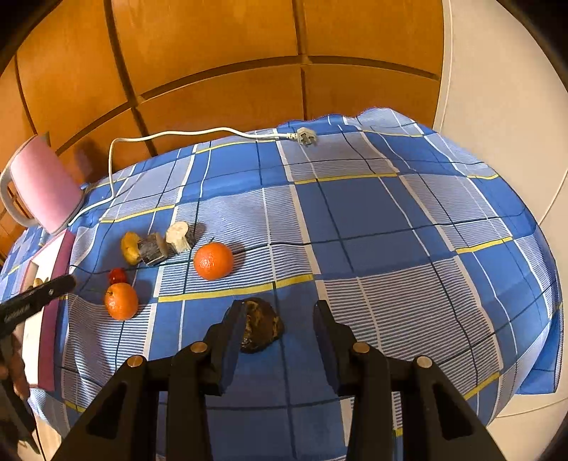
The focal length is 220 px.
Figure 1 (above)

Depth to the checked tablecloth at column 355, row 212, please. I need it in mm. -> 249 millimeters
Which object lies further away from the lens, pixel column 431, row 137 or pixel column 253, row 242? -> pixel column 431, row 137
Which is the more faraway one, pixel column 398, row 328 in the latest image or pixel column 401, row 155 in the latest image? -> pixel column 401, row 155 in the latest image
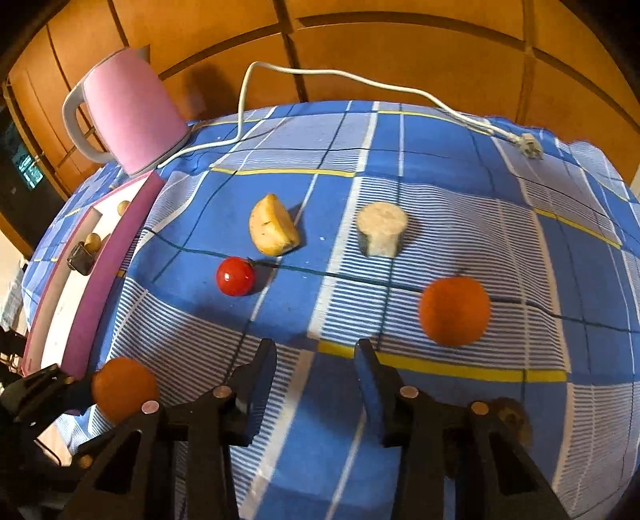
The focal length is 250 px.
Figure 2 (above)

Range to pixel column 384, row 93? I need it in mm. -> 295 millimeters
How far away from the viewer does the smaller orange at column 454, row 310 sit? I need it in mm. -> 99 millimeters
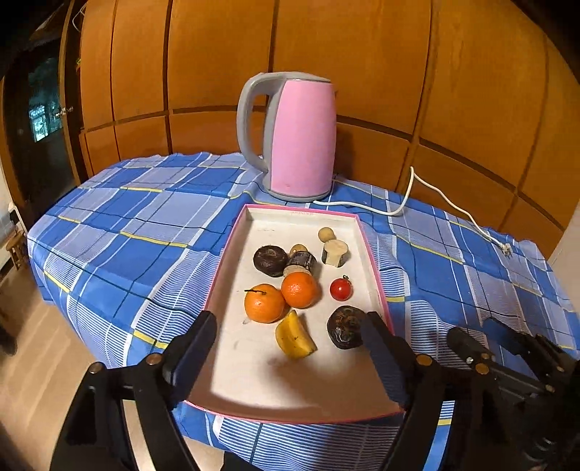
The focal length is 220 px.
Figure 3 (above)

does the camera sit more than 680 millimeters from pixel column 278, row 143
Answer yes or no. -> no
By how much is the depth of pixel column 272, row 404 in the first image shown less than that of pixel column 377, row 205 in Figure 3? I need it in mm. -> 310 millimeters
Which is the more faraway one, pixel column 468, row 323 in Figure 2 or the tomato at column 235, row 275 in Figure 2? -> the tomato at column 235, row 275 in Figure 2
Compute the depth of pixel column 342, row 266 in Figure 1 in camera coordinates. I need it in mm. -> 205 millimeters
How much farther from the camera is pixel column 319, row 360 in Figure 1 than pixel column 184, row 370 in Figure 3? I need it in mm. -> 76 millimeters
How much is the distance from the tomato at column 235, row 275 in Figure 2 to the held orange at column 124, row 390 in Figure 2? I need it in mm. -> 93 millimeters
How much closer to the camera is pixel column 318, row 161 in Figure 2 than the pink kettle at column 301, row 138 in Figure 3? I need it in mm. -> 113 millimeters
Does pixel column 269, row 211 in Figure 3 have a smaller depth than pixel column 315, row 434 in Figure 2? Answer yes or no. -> no
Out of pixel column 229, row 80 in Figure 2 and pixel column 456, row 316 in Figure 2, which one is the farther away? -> pixel column 229, row 80 in Figure 2
